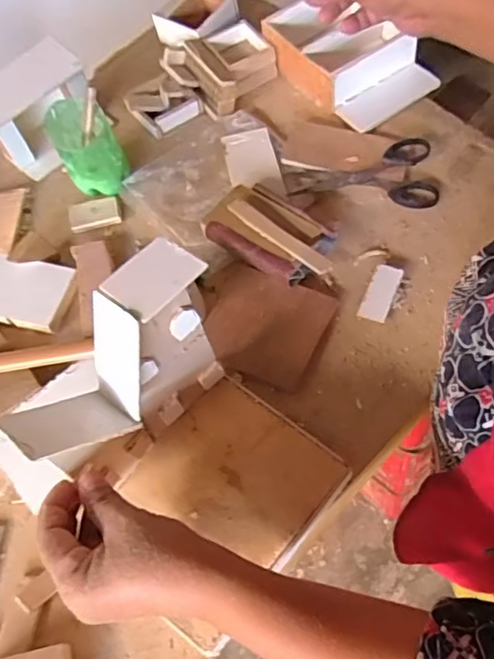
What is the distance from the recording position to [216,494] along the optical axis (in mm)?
444

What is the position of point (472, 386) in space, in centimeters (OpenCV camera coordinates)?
(15.4, 3.9, 36.6)

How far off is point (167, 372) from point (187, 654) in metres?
0.21

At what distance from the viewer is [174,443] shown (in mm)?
470

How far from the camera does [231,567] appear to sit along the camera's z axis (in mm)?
334

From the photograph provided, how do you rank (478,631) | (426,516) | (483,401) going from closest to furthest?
(478,631)
(483,401)
(426,516)

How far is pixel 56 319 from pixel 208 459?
0.709 feet

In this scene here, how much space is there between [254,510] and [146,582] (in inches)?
4.69

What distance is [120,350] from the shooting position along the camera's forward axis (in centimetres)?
37.8

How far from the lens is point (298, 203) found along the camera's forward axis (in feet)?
1.97

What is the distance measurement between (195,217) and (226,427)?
0.25 meters

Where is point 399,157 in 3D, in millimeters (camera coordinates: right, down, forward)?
(164, -177, 609)

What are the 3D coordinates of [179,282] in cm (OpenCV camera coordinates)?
(-3.9, -2.6, 37.1)

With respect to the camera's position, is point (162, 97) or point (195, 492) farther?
point (162, 97)

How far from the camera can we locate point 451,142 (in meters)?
0.62

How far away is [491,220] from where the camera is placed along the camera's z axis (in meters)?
0.56

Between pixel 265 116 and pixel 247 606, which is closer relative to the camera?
pixel 247 606

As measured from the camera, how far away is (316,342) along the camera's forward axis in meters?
0.52

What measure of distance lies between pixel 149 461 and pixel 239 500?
80 millimetres

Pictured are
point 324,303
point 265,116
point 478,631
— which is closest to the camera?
point 478,631

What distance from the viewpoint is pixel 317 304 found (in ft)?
1.76

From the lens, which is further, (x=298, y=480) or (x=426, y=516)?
(x=298, y=480)

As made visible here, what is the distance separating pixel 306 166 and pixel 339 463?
33.0cm
